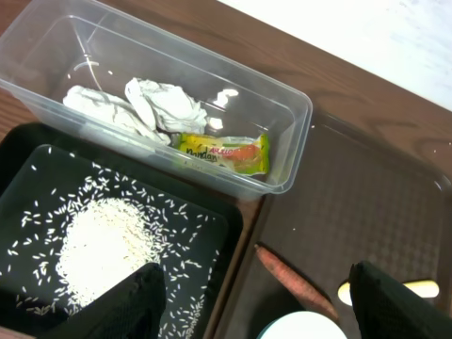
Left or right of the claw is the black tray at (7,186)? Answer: left
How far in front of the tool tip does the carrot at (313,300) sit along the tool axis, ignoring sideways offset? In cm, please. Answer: 18.9 cm
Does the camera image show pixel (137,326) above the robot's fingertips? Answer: no
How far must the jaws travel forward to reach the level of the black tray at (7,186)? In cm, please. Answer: 22.1 cm
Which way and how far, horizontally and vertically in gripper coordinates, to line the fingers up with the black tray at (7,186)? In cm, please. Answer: left 27.5 cm, then down 9.2 cm
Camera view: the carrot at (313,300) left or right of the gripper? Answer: right
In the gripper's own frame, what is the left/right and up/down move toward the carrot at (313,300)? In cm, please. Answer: right 7.0 cm, then down 23.1 cm
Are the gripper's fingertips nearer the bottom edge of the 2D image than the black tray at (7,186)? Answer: yes
